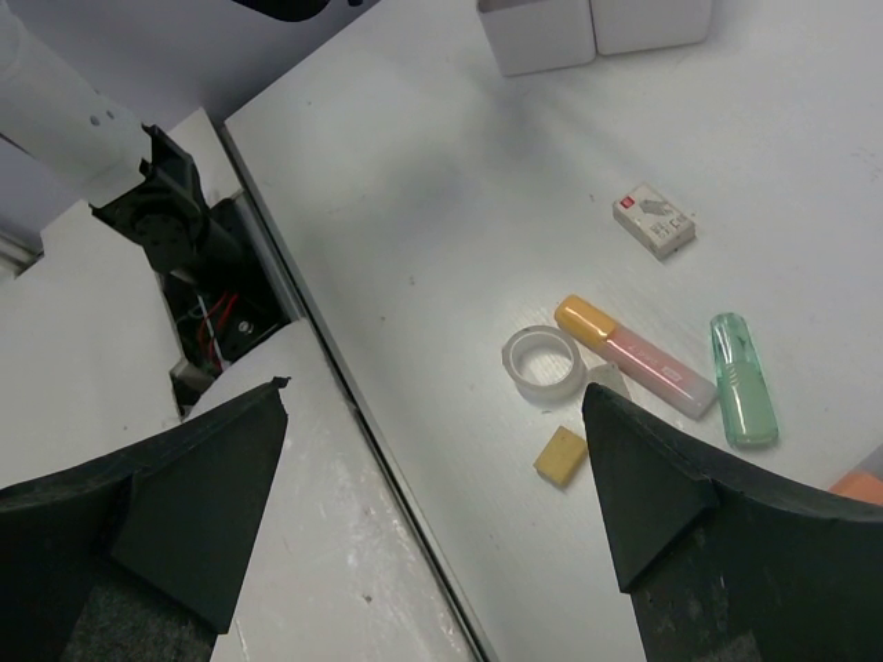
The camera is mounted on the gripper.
Query: The tan eraser seen at <562, 455>: how long in meters?
Result: approximately 0.033 m
Query: From this photo, how wide is the tan eraser seen at <562, 455> in meters?
Result: approximately 0.023 m
